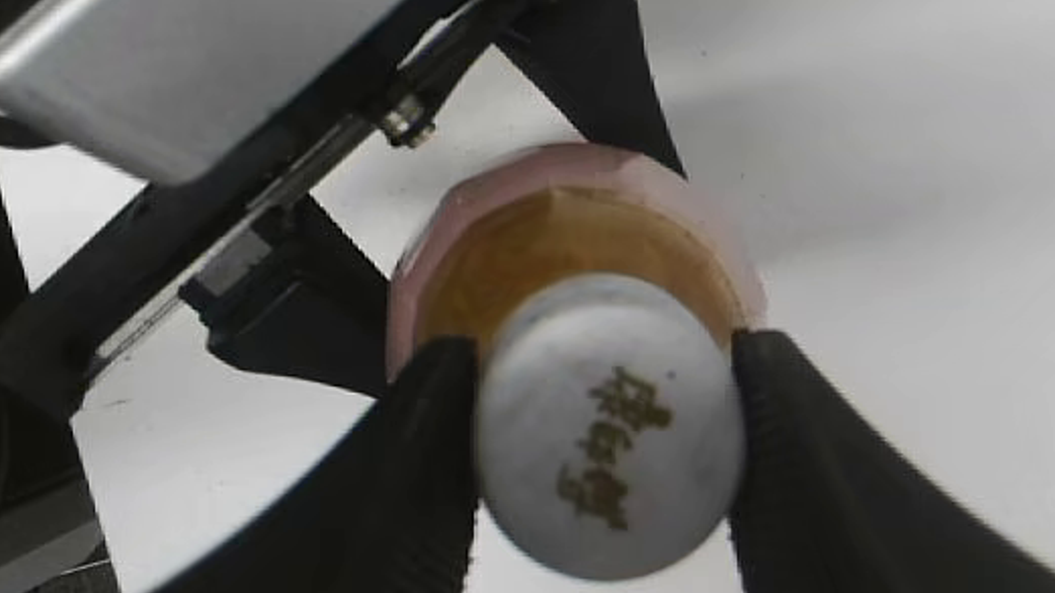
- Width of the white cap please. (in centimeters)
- 2.9cm.
